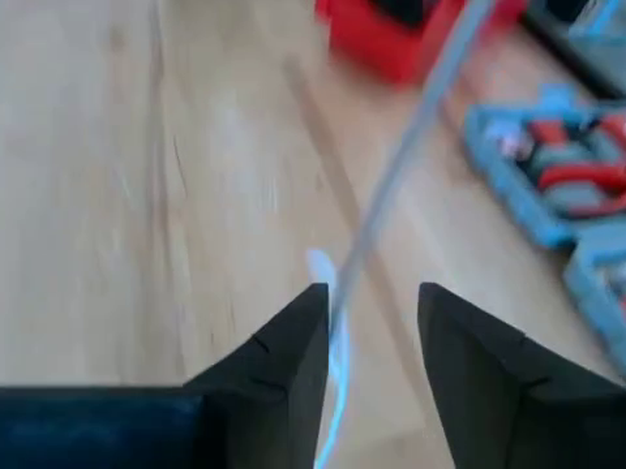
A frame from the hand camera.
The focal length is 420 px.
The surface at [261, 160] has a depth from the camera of 25.8cm.
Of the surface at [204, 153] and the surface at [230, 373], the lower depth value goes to the surface at [230, 373].
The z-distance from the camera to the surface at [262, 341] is 7.3cm.
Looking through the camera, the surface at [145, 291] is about 19.2cm away.
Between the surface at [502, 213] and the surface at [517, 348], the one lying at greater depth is the surface at [502, 213].
